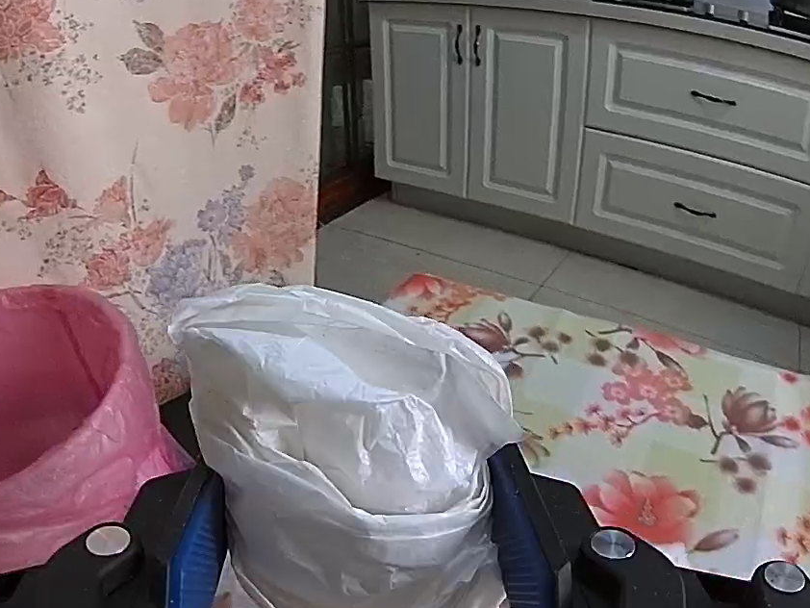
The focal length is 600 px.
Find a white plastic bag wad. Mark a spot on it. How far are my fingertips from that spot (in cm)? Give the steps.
Where the fingertips would meet: pixel (363, 448), depth ≈ 12.9 cm
White plastic bag wad: pixel (352, 423), depth ≈ 8.8 cm
Forward = object depth - fingertip depth = 8.8 - 12.9 = -4.1 cm
Right of the fingertips ≈ -0.2 cm
Down from the fingertips ≈ -1.6 cm
Straight-line distance = √(forward² + right² + down²) = √((-4.1)² + (-0.2)² + (-1.6)²) = 4.4 cm
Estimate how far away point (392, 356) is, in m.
0.10
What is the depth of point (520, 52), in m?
1.61
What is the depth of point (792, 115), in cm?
119.0
